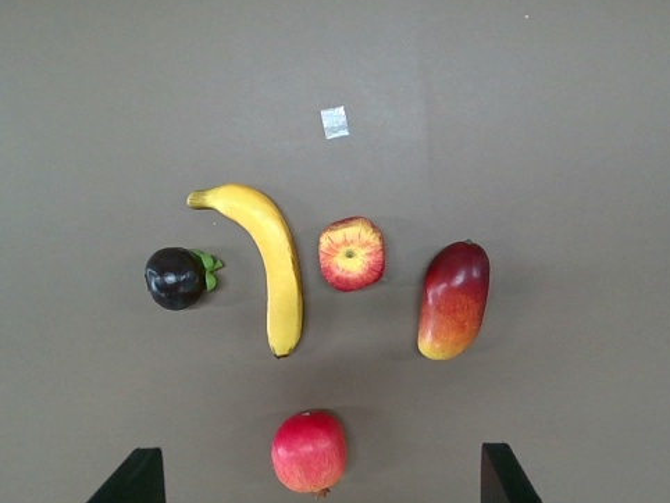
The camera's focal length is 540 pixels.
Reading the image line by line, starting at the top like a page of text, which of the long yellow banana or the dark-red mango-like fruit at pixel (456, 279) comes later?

The dark-red mango-like fruit.

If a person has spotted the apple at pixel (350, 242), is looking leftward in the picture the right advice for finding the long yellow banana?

Yes.

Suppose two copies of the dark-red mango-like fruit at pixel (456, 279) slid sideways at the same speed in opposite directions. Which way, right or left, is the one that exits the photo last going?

Left.

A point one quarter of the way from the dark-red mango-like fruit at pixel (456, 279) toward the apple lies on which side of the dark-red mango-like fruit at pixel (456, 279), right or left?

Left.

